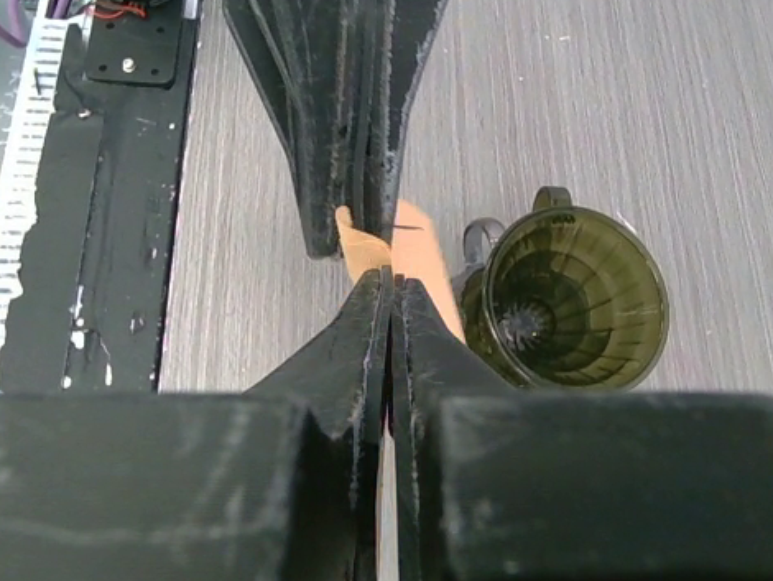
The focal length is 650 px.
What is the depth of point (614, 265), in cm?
37.3
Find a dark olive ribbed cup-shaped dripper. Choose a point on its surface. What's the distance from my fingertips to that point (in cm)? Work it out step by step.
Where the fingertips would meet: pixel (390, 289), depth ≈ 14.9 cm
Dark olive ribbed cup-shaped dripper: pixel (568, 302), depth ≈ 40.4 cm
Ahead = object depth - fingertip depth = 40.4 - 14.9 = 25.5 cm
Right of the fingertips ≈ 10.7 cm
Down from the fingertips ≈ 3.9 cm
Total distance = √(ahead² + right² + down²) = √(25.5² + 10.7² + 3.9²) = 27.9 cm
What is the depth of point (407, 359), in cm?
9.3
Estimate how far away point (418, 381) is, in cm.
8.5
